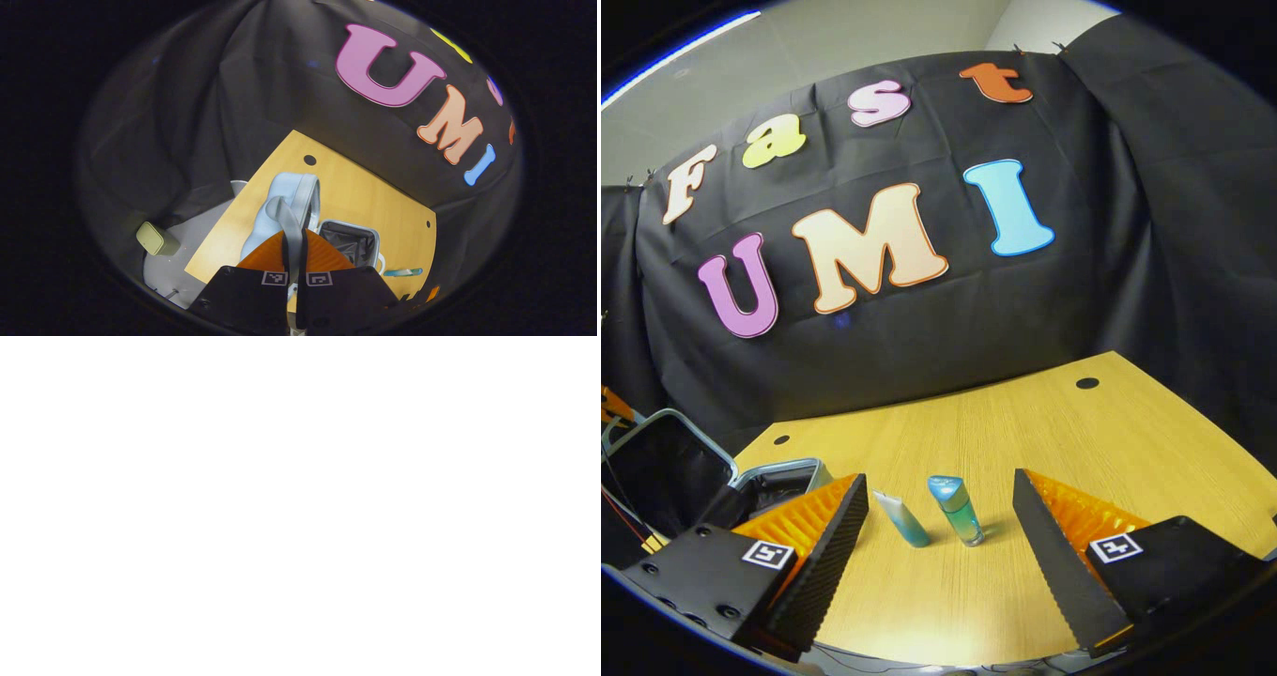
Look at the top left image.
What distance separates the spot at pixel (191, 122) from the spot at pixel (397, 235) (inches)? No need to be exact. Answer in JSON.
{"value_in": 40}
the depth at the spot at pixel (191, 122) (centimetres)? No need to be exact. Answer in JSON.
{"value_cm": 46}
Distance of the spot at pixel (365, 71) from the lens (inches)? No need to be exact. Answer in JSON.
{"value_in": 12}
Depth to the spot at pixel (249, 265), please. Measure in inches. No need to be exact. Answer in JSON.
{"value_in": 3}
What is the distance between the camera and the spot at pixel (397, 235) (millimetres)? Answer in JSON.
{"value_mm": 484}
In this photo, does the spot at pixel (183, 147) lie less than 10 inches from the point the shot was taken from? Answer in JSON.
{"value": false}
